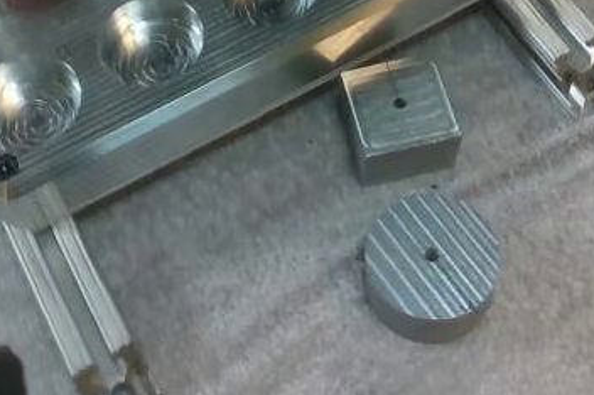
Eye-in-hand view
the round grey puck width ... 50 mm.
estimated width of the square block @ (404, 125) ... 41 mm.
